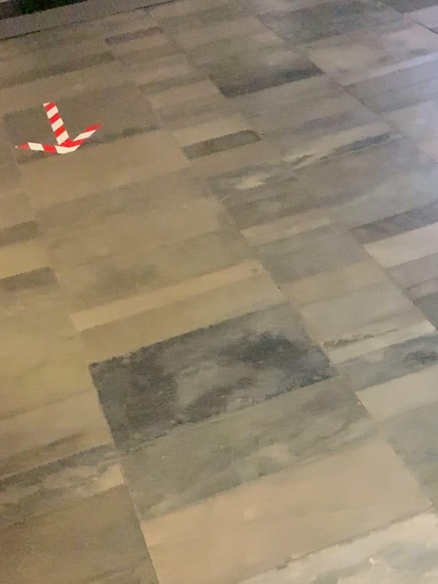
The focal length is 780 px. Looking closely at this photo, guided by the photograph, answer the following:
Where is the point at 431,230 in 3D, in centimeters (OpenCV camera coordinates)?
(66, -19, 244)

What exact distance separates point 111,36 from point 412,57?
1594 mm

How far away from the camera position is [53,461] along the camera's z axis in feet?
6.13

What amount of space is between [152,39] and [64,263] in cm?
193

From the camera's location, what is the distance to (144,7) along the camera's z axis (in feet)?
14.6

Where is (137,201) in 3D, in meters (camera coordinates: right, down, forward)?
(-0.29, -0.32, 2.79)

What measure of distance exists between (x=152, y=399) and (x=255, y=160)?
123cm

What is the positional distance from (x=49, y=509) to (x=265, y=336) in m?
0.74

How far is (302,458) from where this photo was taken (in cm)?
178

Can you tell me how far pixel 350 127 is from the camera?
3036 millimetres

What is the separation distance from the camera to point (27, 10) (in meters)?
4.62

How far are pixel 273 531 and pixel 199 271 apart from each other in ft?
3.24

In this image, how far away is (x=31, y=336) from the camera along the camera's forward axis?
2262 mm

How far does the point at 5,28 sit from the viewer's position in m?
4.45

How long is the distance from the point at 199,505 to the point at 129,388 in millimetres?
444

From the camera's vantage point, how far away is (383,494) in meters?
1.67

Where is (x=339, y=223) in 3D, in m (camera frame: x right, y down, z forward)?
(0.39, -0.22, 2.53)

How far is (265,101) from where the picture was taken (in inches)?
130
